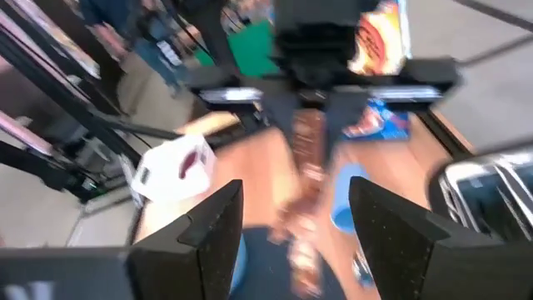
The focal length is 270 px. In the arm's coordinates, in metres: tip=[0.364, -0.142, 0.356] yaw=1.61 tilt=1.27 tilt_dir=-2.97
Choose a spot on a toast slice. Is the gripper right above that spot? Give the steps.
Toast slice: at (307, 167)
Going straight down, the gripper lands: below the image
Offset right in the image: about 0.002 m
Offset up in the image: about 0.047 m
Image right, in the arm's axes = (cos(yaw), sin(yaw)) = (cos(1.61), sin(1.61)) = (-0.039, 0.999)
Image up, in the arm's axes = (-sin(yaw), cos(yaw)) = (-0.999, -0.039)
Move = offset right * image right + offset up * image up = 0.002 * (-0.039, 0.999) + 0.047 * (-0.999, -0.039) = (-0.047, 0.000) m
Goal = tip + move = (0.364, -0.142) + (-0.047, 0.000) = (0.317, -0.142) m
Distance to move = sqrt((-0.047)^2 + 0.000^2) = 0.047 m
Lined up (within 0.02 m)? 0.047 >= 0.02, so no
